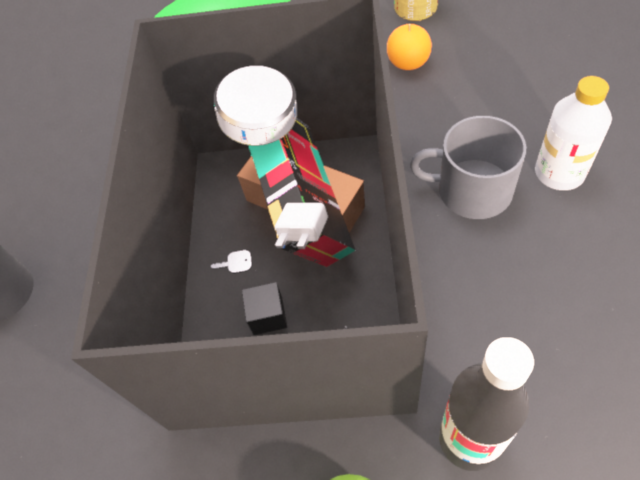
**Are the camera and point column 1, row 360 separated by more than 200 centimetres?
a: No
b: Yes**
a

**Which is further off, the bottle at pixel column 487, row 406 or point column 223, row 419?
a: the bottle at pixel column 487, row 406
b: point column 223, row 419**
b

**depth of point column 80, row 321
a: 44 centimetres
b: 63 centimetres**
a

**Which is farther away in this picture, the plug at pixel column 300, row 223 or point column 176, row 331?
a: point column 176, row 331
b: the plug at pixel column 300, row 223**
a

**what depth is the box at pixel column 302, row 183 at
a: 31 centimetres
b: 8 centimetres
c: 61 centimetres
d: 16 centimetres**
c

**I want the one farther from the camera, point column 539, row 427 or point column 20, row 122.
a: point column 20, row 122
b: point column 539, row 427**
a

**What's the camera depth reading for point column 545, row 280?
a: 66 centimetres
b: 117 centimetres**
a

